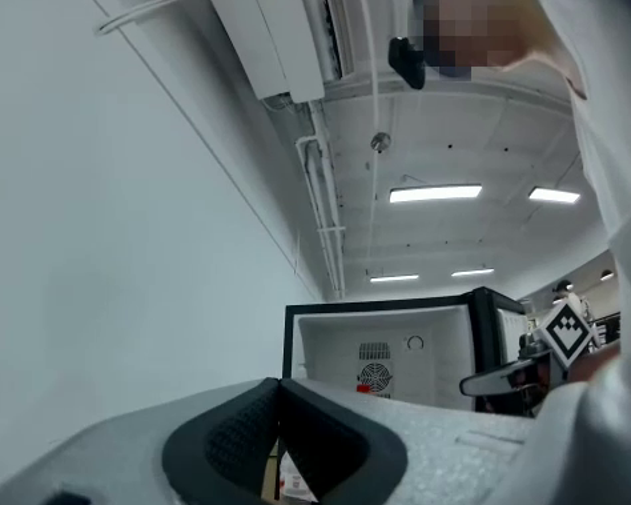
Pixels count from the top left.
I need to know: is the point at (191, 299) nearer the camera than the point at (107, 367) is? No
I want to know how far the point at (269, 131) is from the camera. Approx. 195.2 cm
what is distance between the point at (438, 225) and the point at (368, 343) Approx. 416.7 cm
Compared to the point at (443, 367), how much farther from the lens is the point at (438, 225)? Approx. 348.7 cm
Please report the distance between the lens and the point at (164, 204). Approx. 64.9 cm
